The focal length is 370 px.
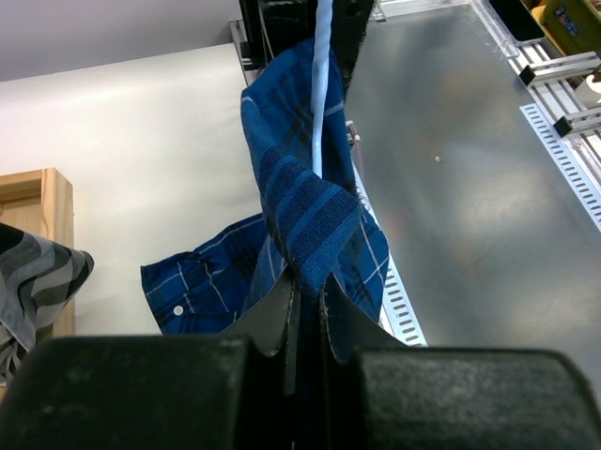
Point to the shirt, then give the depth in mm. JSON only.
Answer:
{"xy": [305, 211], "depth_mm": 117}

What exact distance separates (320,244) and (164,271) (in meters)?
0.457

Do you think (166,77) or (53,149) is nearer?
(53,149)

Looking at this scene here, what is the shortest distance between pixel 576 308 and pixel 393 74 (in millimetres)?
493

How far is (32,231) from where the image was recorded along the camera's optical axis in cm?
52.5

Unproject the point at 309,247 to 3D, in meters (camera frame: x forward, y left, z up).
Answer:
(0.111, -0.001, -0.006)

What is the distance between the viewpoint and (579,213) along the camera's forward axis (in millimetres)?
590

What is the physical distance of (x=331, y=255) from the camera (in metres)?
0.112

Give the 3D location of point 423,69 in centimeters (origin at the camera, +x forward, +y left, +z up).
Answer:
(69.8, -22.5, 29.9)

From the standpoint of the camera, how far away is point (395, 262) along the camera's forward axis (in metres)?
0.540

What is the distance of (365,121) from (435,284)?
301 millimetres

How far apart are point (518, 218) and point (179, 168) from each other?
1.797 ft

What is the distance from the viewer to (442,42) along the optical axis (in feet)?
2.399

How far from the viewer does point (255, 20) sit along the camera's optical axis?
20.8 centimetres

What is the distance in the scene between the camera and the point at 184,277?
0.513 meters

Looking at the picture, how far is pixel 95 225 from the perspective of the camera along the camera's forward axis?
21.31 inches

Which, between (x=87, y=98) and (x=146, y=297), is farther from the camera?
(x=87, y=98)

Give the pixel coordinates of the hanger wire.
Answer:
(321, 84)

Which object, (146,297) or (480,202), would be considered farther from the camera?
(480,202)
